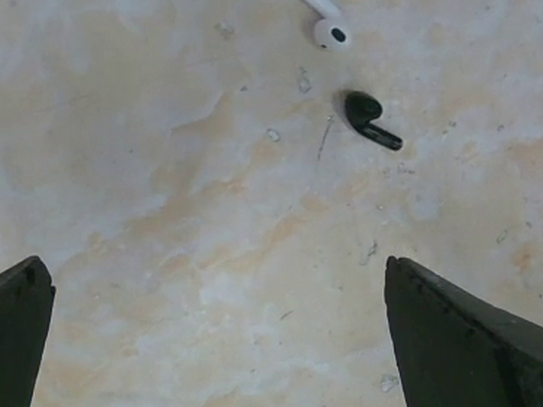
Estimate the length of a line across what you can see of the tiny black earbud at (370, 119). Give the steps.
Actual span ≈ 3.3 cm
Edges: (346, 95), (399, 148)
Apparent span = √((399 − 346)² + (148 − 95)²) = 75 px
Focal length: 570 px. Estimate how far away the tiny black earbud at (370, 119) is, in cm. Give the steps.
Depth = focal length × actual span ÷ apparent span = 570 × 3.3 ÷ 75 = 25.1 cm
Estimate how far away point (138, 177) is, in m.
0.24
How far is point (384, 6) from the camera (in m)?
0.23
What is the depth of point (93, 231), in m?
0.24
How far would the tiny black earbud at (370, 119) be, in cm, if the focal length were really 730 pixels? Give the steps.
Depth = focal length × actual span ÷ apparent span = 730 × 3.3 ÷ 75 = 32.1 cm
